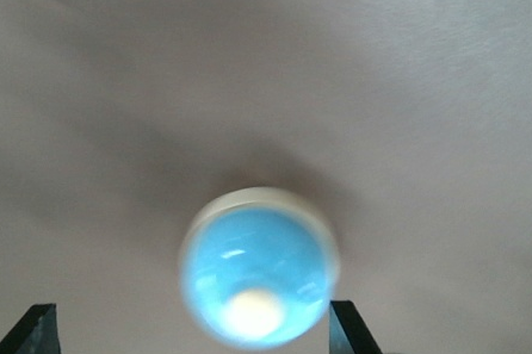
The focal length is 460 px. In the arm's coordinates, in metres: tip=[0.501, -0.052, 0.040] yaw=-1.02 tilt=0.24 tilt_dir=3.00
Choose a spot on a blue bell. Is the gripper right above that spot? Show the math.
Blue bell: at (258, 266)
Where the gripper would land: (200, 286)
Error right in the picture ≈ 0.022 m
Error up in the picture ≈ 0.011 m
Picture right, in the arm's axes = (cos(yaw), sin(yaw)) = (cos(-1.02), sin(-1.02)) = (0.523, -0.852)
Picture up, in the arm's axes = (-sin(yaw), cos(yaw)) = (0.852, 0.523)
Move = error right * picture right + error up * picture up = 0.022 * (0.523, -0.852) + 0.011 * (0.852, 0.523) = (0.021, -0.013) m
New position = tip + move = (0.501, -0.052) + (0.021, -0.013) = (0.522, -0.065) m
Length of the move = sqrt(0.021^2 + (-0.013)^2) = 0.025 m
Lined up (within 0.02 m)? 0.025 >= 0.02, so no
